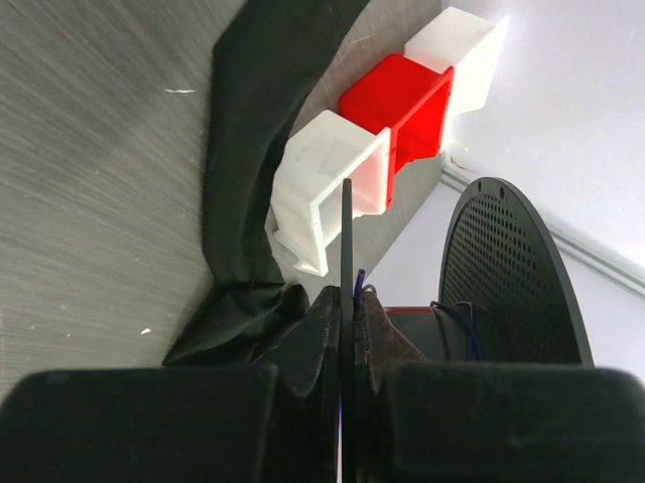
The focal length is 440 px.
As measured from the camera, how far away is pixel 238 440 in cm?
3.1

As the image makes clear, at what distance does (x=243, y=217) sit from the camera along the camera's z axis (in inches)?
16.11

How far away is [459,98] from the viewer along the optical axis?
0.638 m

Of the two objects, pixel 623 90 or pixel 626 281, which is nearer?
pixel 623 90

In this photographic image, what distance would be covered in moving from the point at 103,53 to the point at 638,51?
52.0 cm

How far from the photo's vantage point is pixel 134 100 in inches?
11.53

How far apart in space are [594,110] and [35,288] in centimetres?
65.0

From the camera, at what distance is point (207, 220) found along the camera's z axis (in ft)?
1.325

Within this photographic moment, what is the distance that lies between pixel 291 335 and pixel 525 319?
0.084m

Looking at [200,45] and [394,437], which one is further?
[200,45]

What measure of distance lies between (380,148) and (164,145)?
0.210 meters

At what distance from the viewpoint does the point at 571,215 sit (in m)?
0.803

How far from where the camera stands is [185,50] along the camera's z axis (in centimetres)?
30.2

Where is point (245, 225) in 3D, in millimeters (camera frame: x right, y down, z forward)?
(-73, -15, 423)

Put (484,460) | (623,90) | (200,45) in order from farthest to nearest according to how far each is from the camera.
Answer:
(623,90) > (200,45) > (484,460)

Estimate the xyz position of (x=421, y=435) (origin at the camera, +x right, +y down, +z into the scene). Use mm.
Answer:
(7, 14, 30)

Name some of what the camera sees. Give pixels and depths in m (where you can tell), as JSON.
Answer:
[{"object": "thin dark wire", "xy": [472, 327]}, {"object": "reel", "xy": [511, 264], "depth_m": 0.148}]

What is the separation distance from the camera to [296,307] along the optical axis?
2.058 feet
